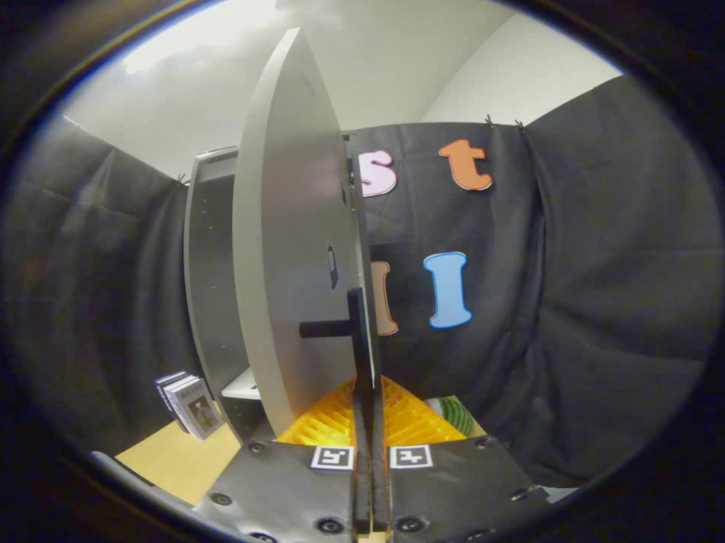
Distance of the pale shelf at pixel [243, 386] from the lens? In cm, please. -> 46.1 centimetres
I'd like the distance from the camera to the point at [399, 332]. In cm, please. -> 87.9 centimetres
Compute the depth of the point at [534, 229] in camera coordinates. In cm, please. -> 73.2 centimetres
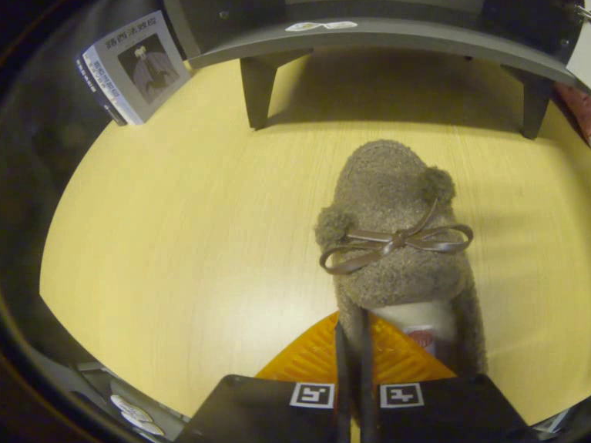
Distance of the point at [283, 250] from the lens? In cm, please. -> 18.8 centimetres
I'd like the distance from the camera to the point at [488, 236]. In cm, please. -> 14.9 centimetres
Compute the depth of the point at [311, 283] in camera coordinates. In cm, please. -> 17.2 centimetres
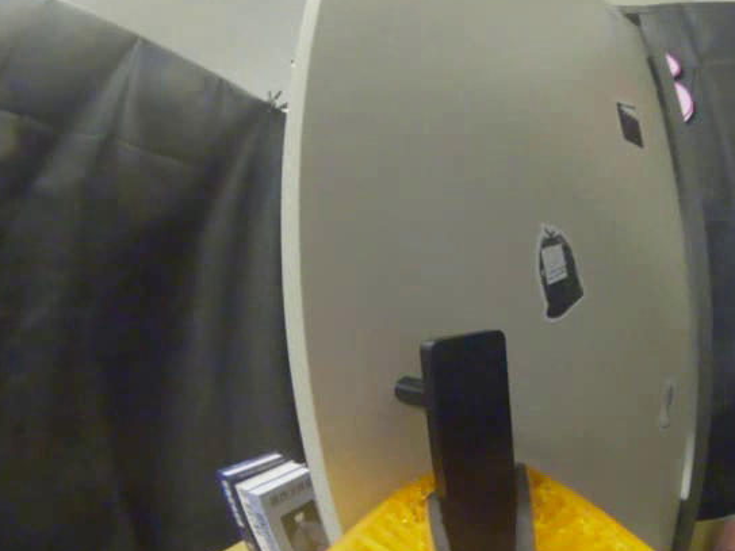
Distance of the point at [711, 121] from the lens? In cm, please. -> 59.3 centimetres
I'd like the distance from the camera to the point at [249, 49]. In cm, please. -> 142.8 centimetres
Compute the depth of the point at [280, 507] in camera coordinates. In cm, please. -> 64.5 centimetres
